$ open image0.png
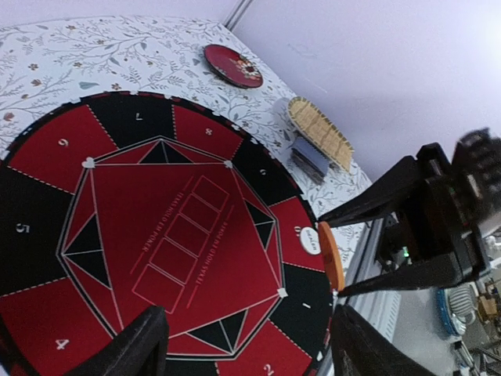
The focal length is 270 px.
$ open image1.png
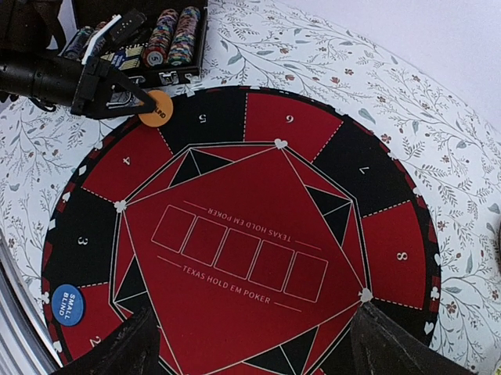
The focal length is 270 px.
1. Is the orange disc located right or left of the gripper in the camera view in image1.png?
Left
